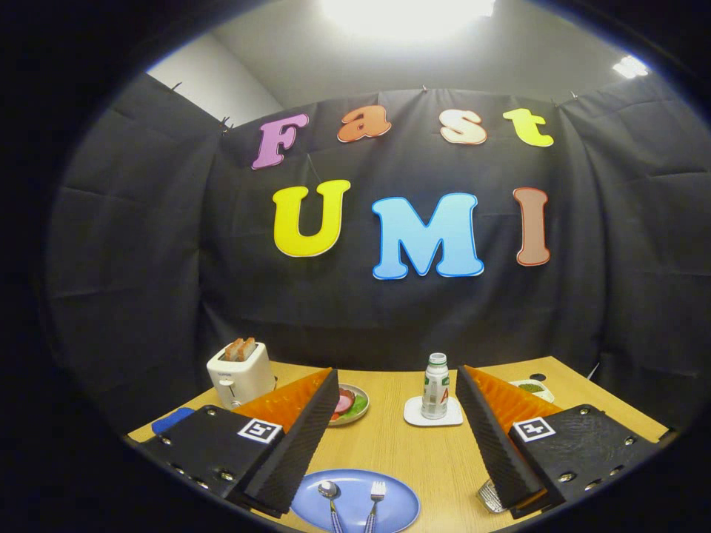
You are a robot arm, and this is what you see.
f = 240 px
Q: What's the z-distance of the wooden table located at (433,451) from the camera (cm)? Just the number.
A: 30.5
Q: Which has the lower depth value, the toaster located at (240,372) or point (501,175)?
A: toaster located at (240,372)
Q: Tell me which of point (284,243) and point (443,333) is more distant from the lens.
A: point (284,243)
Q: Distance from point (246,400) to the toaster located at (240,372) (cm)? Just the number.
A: 8.8
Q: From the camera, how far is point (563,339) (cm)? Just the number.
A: 58.8
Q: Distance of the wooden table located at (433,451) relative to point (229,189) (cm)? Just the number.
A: 129.6
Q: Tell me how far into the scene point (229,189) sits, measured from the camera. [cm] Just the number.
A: 99.2
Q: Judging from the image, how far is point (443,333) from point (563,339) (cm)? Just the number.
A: 46.6
